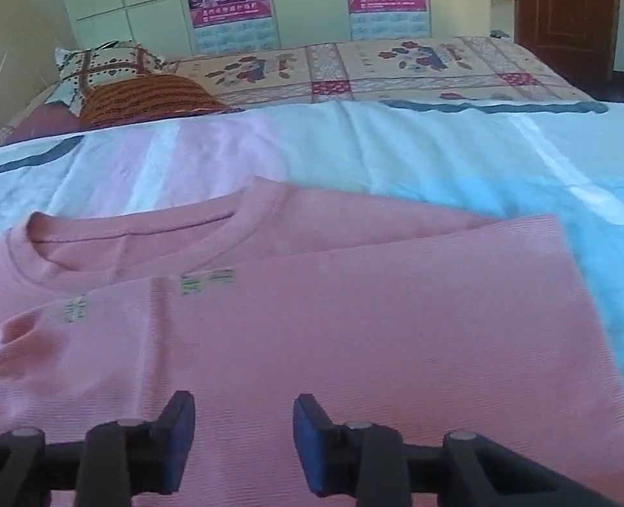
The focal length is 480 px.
### Farther one, the point at (412,33) or the point at (523,209)?
The point at (412,33)

### Can you tell if the point at (401,254) is closer to the camera than the point at (108,365)? Reply YES or NO.
NO

### What's the camera's distance to the point at (586,336)? In inches, please. No need to be exact. Don't use digits.
Eight inches

### Camera-to-point at (108,372) range? In inches, please. No need to be exact. Don't use digits.
Nine inches

### I want to know how far the point at (270,37) is from the camera. In inches, please. No need to be exact. Don't use digits.
Eighty-six inches

### Quick check: how far is the point at (412,33) from the point at (108,372)? In inches, please. No need to be exact. Don't use digits.
Ninety-four inches

